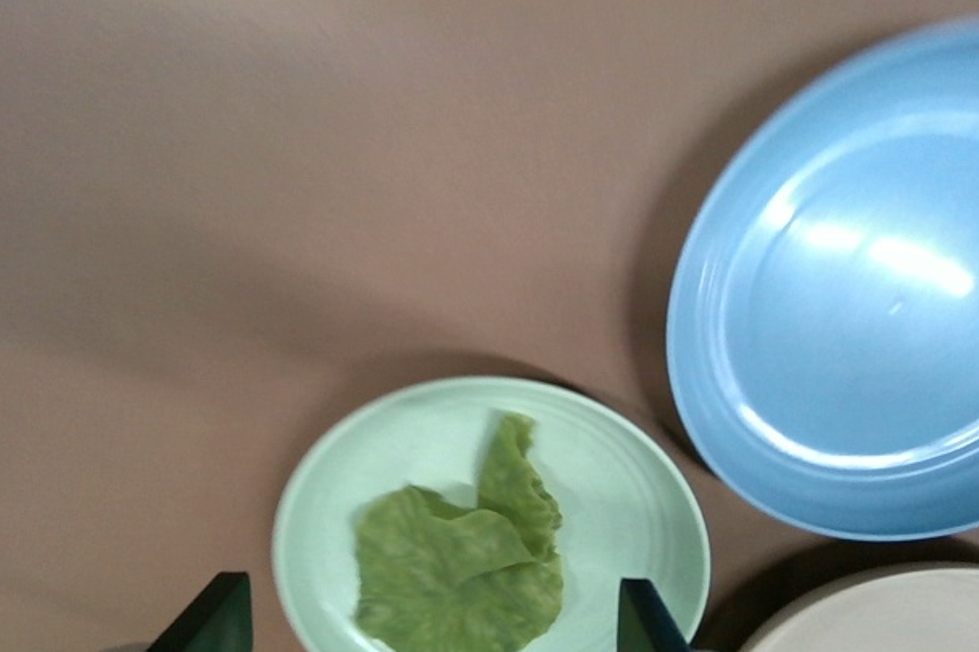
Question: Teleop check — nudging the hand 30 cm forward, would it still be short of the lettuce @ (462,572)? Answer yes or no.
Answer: no

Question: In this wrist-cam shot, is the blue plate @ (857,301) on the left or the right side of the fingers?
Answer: right

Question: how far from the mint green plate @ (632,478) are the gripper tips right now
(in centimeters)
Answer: 13.8

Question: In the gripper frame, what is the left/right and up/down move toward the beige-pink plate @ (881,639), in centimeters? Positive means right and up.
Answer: [21.4, -8.5]

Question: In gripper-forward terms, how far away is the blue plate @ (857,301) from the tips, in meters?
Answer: 0.096

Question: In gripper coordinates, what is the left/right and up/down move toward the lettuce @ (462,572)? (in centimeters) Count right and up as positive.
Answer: [0.4, -4.1]

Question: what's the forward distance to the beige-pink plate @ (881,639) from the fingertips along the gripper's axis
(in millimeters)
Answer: 140

